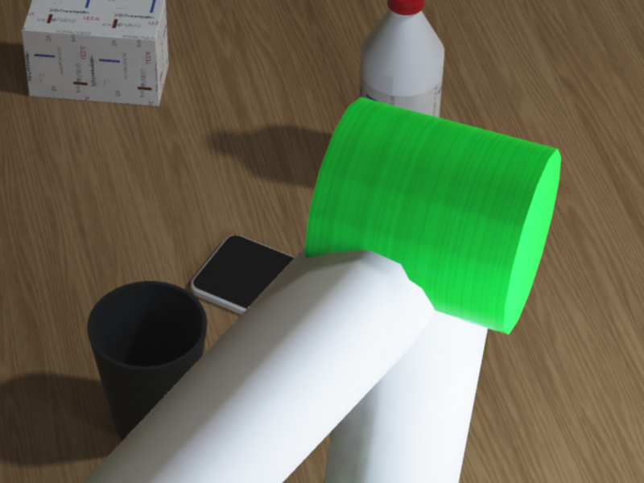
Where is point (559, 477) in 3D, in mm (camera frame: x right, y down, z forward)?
(179, 179, 1419)

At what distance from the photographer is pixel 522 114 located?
1.710 meters

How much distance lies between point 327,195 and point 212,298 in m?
0.544

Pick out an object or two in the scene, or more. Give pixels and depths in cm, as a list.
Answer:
- cup (144, 340): 143.5 cm

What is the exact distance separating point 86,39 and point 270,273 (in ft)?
0.934

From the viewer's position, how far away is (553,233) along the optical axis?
1603mm

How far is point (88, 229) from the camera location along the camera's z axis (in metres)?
1.594

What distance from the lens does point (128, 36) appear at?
1654 mm

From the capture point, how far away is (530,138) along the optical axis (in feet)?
5.536

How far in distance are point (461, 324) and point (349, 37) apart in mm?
787

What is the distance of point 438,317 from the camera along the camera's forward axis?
3.370 ft

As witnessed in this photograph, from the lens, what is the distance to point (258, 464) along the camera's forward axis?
1011 millimetres

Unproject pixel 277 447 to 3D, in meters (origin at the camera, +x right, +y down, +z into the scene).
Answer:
(-0.024, 0.111, 1.012)

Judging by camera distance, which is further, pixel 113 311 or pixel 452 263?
pixel 113 311

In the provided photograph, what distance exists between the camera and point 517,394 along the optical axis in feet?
4.843

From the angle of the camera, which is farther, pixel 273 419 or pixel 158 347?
pixel 158 347

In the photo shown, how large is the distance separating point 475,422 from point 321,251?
47.7cm

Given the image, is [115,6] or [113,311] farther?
[115,6]
